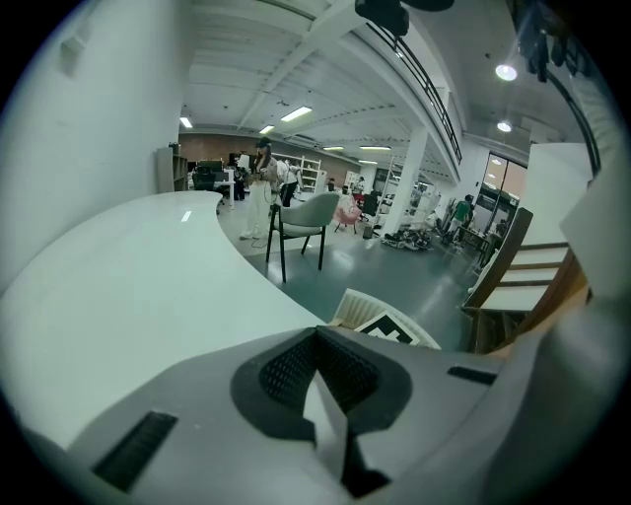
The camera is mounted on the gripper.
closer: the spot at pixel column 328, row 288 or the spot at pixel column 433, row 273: The spot at pixel column 328, row 288
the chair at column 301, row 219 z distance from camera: 3.4 feet
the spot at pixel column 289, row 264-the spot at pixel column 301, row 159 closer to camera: The spot at pixel column 289, row 264
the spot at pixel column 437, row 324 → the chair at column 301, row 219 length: 5.2 feet
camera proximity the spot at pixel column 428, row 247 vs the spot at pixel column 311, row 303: The spot at pixel column 311, row 303
